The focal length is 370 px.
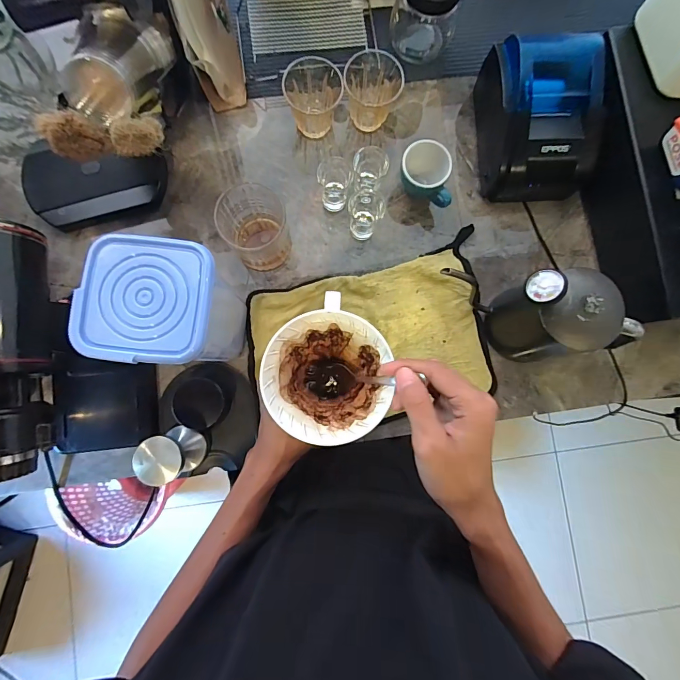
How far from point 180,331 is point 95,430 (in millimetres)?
260

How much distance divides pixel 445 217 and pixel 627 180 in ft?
0.706

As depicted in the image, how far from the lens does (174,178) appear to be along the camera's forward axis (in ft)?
1.700

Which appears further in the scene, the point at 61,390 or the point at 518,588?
the point at 61,390

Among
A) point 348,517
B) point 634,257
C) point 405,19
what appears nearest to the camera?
point 348,517

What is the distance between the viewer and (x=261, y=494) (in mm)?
371

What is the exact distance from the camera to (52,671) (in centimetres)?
128.9

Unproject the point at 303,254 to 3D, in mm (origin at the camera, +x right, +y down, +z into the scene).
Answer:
(-51, -118, 516)

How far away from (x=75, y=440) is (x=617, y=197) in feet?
2.452

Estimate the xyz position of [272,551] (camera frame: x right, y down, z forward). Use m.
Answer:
(-0.057, 0.176, 0.311)

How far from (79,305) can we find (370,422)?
0.262 m

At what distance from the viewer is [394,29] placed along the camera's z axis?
0.538 meters

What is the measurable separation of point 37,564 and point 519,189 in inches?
72.60

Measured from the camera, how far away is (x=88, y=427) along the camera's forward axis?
0.467m

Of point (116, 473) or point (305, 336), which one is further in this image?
point (116, 473)

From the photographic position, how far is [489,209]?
53.0 centimetres

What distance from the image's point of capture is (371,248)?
0.522 m

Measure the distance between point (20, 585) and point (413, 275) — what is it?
5.675 feet

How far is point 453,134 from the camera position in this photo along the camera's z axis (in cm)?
54.4

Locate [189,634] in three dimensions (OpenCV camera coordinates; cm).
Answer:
(-10.5, 20.6, 26.1)

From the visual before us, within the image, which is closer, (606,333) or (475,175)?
(606,333)

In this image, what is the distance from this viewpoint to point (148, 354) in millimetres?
306

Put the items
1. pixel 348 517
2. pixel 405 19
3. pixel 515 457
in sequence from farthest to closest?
pixel 515 457 → pixel 405 19 → pixel 348 517
